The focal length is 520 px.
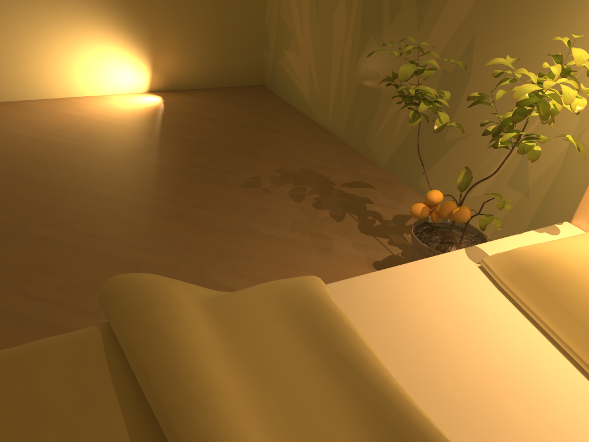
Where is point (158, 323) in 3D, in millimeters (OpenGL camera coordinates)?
(-251, -191, -958)

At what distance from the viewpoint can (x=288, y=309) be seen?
111 cm

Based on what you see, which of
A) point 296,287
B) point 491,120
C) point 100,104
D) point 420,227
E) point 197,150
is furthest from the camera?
point 100,104

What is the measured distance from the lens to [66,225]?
2105 mm

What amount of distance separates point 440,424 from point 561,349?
39 centimetres

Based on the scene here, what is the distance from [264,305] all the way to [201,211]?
123 centimetres

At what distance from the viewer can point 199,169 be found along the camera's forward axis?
265 centimetres

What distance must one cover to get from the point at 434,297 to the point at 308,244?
0.92 m

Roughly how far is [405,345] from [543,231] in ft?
2.46

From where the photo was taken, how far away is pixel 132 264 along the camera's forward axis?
1.92 metres

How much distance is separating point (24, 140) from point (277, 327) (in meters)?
2.33

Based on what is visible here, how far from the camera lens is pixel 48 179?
244 centimetres

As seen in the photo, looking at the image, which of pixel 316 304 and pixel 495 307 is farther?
pixel 495 307

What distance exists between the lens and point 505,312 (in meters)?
1.23

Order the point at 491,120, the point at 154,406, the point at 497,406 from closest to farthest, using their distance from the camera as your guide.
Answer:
the point at 154,406, the point at 497,406, the point at 491,120

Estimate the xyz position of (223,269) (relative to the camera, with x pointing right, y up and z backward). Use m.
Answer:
(-0.27, -0.18, -1.94)

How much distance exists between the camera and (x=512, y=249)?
1.35 meters

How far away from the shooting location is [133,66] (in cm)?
354

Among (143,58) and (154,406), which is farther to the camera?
(143,58)

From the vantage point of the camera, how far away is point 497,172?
214 centimetres

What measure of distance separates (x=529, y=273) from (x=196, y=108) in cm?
266

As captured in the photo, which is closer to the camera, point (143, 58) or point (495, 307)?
point (495, 307)

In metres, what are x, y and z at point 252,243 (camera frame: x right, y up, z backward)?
(-0.17, -0.09, -2.10)
